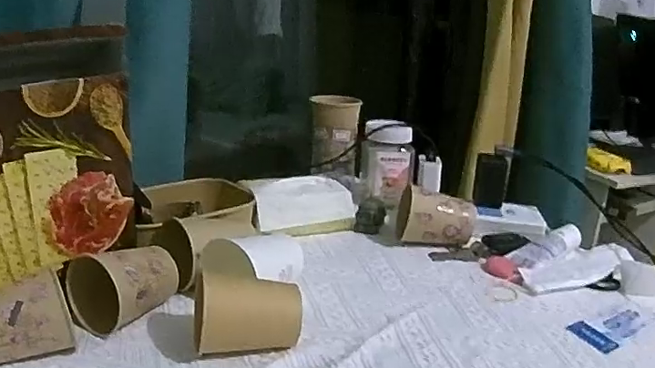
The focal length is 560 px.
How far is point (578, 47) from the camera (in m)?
0.962
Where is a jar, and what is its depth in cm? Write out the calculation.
Position in the image: (385, 139)
Opposite edges: (386, 205), (389, 119)
Apparent size = sqrt((389 - 386)**2 + (205 - 119)**2) = 86 px
Real size ~ 11.7 cm
Depth = focal length * real size / apparent size = 560 * 11.7 / 86 = 76.2 cm
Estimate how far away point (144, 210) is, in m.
0.633
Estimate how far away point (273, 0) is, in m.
1.356
